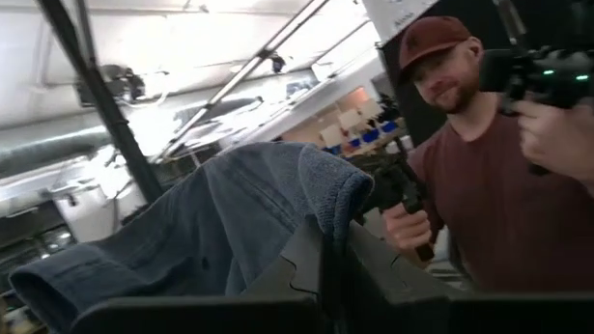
[request] Which is closest to the camera between the spot at <266, 30> and the spot at <130, 270>? Reply in plain English.
[reply] It looks like the spot at <130, 270> is nearer.
[request] Any idea how far the spot at <382, 30> is from the hat @ <226, 217>? No need to be exact. Reply in plain English.
[reply] Estimated: 119 inches.
[request] What's the 3D distance the spot at <130, 270> to the red shirt @ <496, 208>? No need to be exact. Reply in plain English.
[reply] The distance is about 32 inches.
[request] Distance of the red shirt @ <496, 208> from the lens? No need to be exact. Reply in plain English.
[reply] 30 inches.
[request] Find the depth of the hat @ <226, 217>. No need to be exact. Reply in plain English.
[reply] Somewhere near 6 inches.
[request] In terms of distance from the camera, does the spot at <282, 62> exceed the spot at <138, 145>? (yes/no)
[reply] yes
[request] What's the camera-distance offset of the spot at <382, 30> beyond the spot at <574, 215>? No need to be exact. Reply in plain English.
[reply] Looks like 84 inches.
